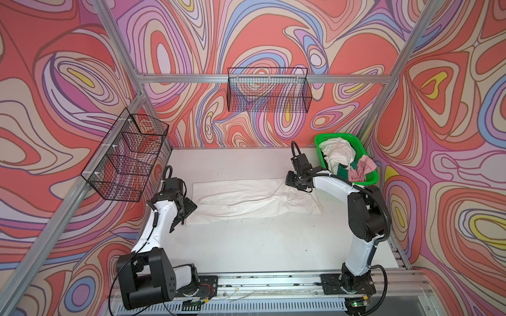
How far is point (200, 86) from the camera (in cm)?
97.9
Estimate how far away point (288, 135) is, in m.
1.22
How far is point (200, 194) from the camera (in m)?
1.00
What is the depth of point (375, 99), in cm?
103.5
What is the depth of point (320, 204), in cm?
97.6
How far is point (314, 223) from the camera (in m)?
0.93
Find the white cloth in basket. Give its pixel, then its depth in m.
(335, 151), 1.064 m
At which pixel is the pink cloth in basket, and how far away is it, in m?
(365, 165), 1.038 m
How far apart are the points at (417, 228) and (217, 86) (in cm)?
110.3
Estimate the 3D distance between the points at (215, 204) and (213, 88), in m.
0.59
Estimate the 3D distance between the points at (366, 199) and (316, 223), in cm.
40.6
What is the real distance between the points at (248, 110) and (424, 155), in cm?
82.9
